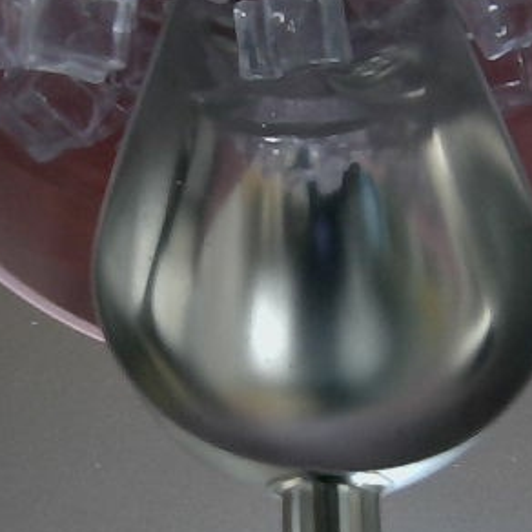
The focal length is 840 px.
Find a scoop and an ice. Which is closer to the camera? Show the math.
Scoop: pixel (325, 279), depth ≈ 13.1 cm
Ice: pixel (288, 33), depth ≈ 16.2 cm
Depths: 13.1 < 16.2
Closer to the camera: scoop
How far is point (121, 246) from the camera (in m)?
0.14
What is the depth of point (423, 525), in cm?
35.9
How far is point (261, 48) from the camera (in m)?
0.16
